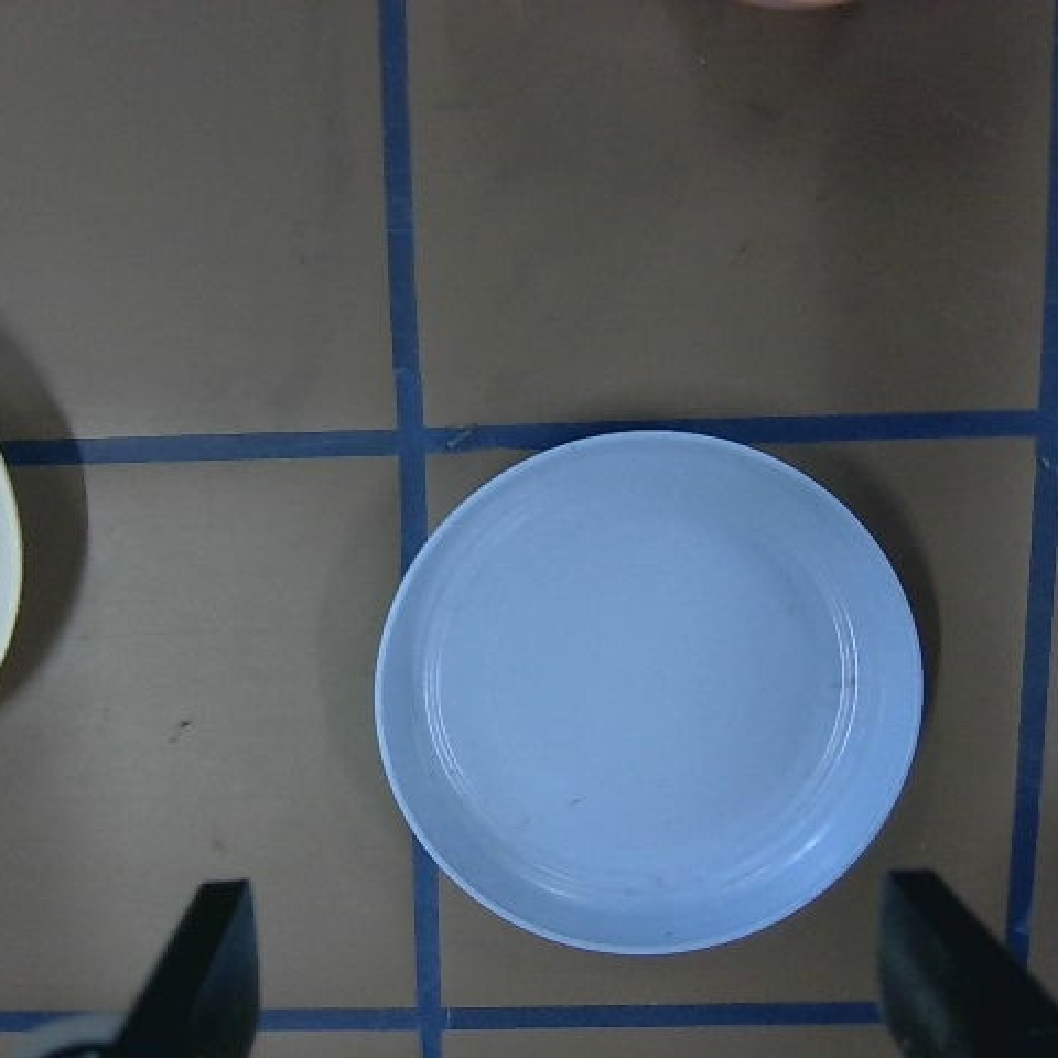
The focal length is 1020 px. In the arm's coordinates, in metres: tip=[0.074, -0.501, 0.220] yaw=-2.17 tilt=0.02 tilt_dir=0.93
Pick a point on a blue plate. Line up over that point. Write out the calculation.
Blue plate: at (649, 660)
Going straight down, the gripper lands at: (534, 618)
Offset right in the picture ≈ 0.044 m
Offset up in the picture ≈ -0.017 m
Picture right, in the arm's axes = (cos(yaw), sin(yaw)) = (cos(-2.17), sin(-2.17)) = (-0.564, -0.826)
Picture up, in the arm's axes = (-sin(yaw), cos(yaw)) = (0.826, -0.564)
Move = offset right × picture right + offset up × picture up = 0.044 × (-0.564, -0.826) + (-0.017) × (0.826, -0.564) = (-0.039, -0.027) m
New position = tip + move = (0.074, -0.501) + (-0.039, -0.027) = (0.035, -0.528) m
Length of the move = √((-0.039)² + (-0.027)²) = 0.047 m
Already lined up (within 0.02 m)? 0.047 ≥ 0.02, so no
